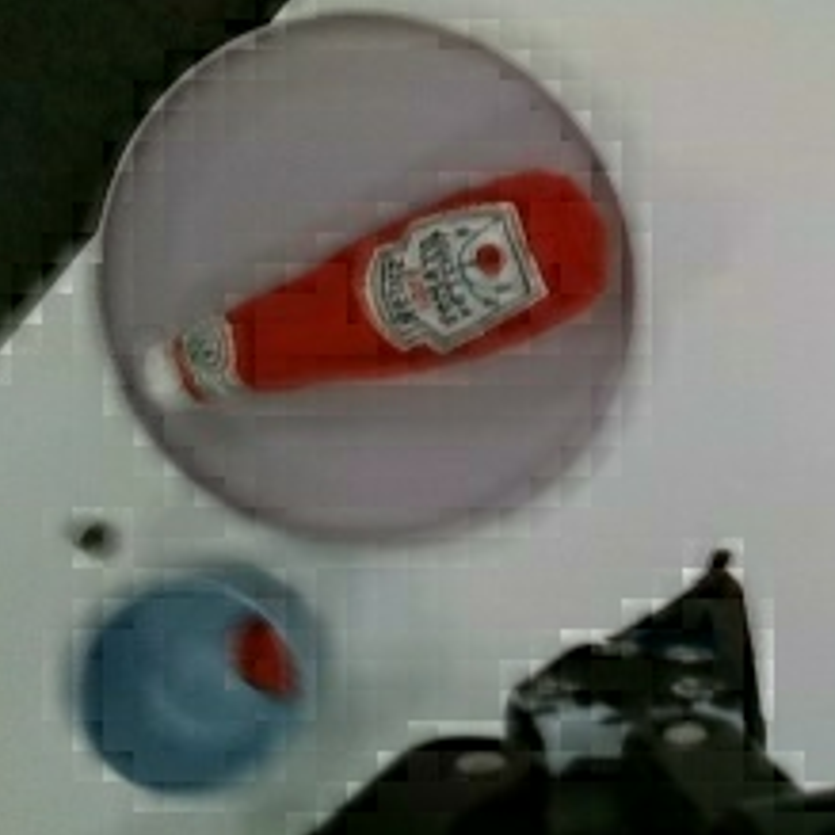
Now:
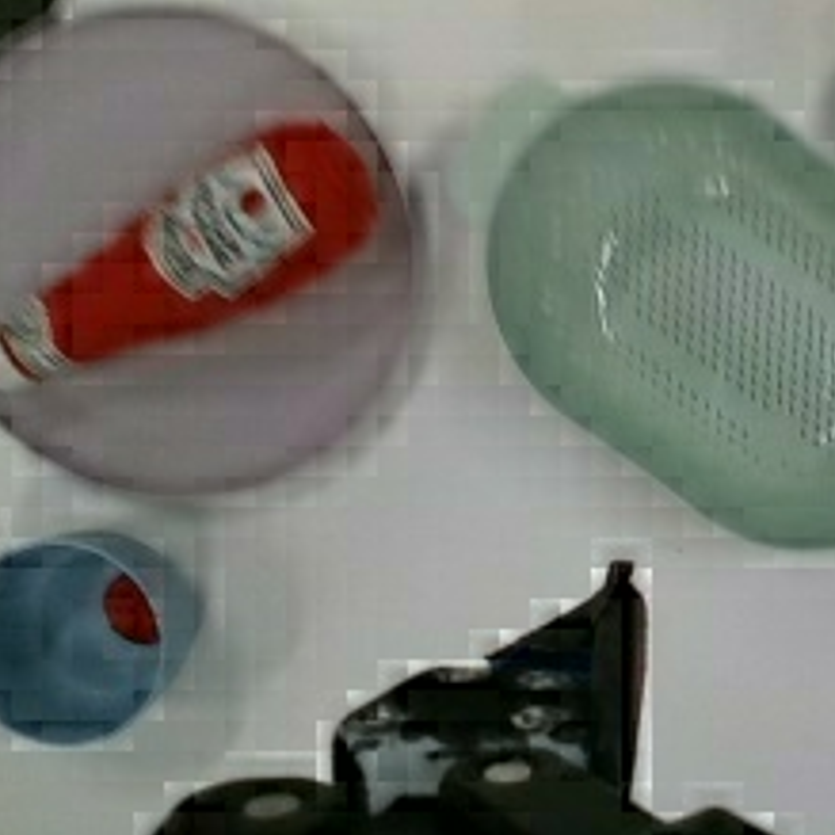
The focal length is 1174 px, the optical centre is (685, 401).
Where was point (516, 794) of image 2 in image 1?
on the gripper
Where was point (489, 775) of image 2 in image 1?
on the gripper
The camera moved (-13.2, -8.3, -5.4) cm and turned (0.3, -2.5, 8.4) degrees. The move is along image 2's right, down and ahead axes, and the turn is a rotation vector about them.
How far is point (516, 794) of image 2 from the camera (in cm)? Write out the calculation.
Match in image 1: it moves with the camera, so can't triangulate
Depth by eye ≈ 9.9 cm
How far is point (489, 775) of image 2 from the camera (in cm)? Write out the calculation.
Match in image 1: it moves with the camera, so can't triangulate
Depth by eye ≈ 10.2 cm
